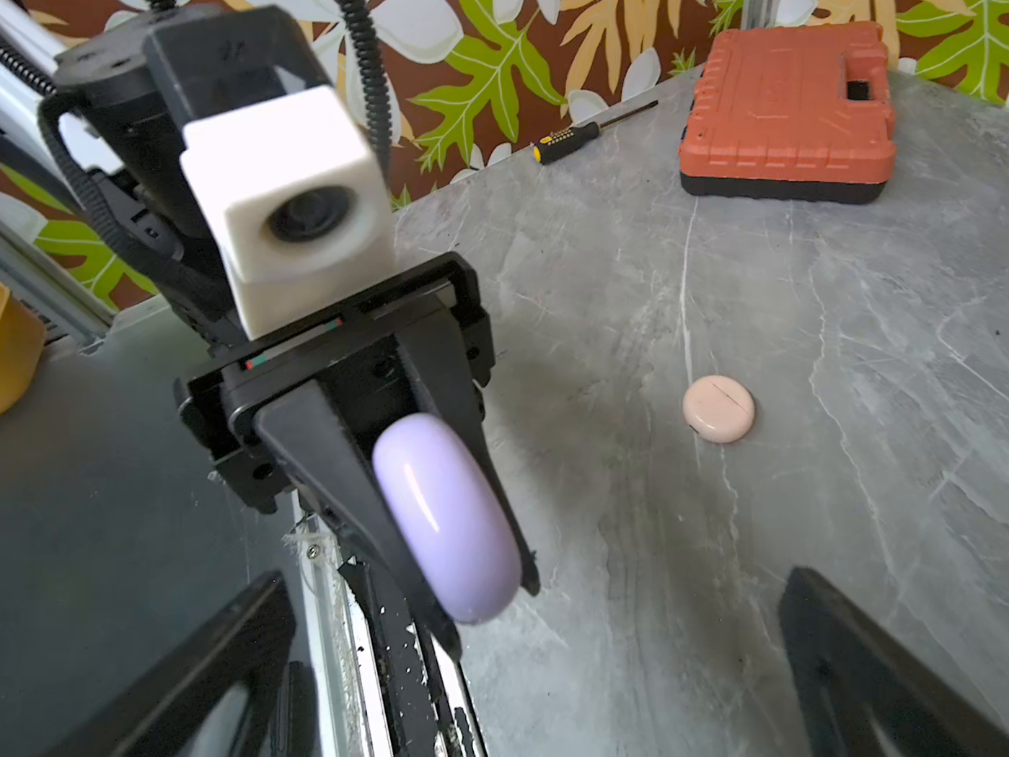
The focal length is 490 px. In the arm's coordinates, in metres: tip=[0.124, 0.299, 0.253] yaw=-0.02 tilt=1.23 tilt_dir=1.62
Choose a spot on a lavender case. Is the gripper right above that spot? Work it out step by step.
Lavender case: pixel (445, 514)
Spot straight below the gripper: (620, 741)
Error right in the picture ≈ -0.020 m
Error up in the picture ≈ 0.018 m
Picture right, in the arm's axes = (cos(yaw), sin(yaw)) = (cos(-0.02), sin(-0.02)) = (1.000, -0.020)
Picture up, in the arm's axes = (-sin(yaw), cos(yaw)) = (0.020, 1.000)
Move = error right × picture right + error up × picture up = -0.020 × (1.000, -0.020) + 0.018 × (0.020, 1.000) = (-0.020, 0.018) m
Goal = tip + move = (0.124, 0.299) + (-0.020, 0.018) = (0.104, 0.317) m
Distance to move = √((-0.020)² + 0.018²) = 0.027 m
Lined up (within 0.02 m)? 0.027 ≥ 0.02, so no
